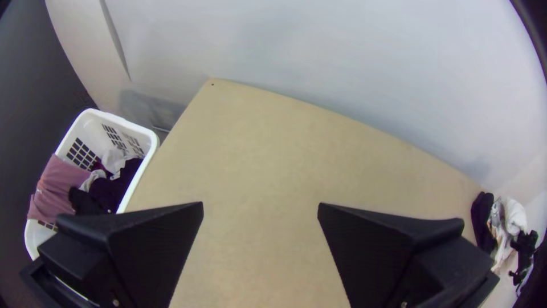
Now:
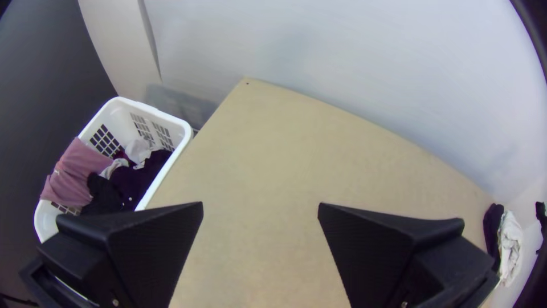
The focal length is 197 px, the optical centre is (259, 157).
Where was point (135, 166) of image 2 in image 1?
[112, 176]
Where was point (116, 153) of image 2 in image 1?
[93, 164]
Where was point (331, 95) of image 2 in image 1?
[302, 90]
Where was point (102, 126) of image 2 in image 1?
[76, 140]
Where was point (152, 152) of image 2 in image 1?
[126, 161]
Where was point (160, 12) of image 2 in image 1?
[123, 17]
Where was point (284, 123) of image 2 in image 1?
[250, 124]
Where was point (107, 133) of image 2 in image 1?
[83, 146]
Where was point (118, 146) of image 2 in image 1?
[94, 158]
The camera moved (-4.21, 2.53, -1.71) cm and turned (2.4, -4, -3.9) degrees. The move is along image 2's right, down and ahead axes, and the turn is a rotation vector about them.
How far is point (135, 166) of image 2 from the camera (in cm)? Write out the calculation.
Match in image 1: (112, 176)
Lens distortion: too large to triangulate
Depth by eye ~ 58.8 cm
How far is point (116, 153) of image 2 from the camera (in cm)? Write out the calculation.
Match in image 1: (93, 164)
Lens distortion: too large to triangulate
Depth by eye ~ 59.8 cm
